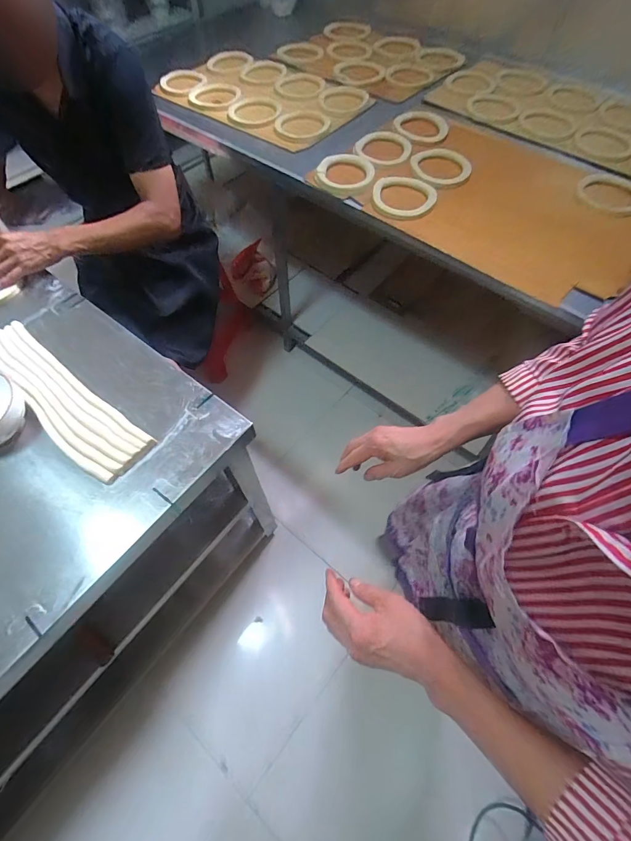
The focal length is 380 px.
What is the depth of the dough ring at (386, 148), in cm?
101.5
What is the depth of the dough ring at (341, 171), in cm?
97.8
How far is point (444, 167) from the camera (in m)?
0.989
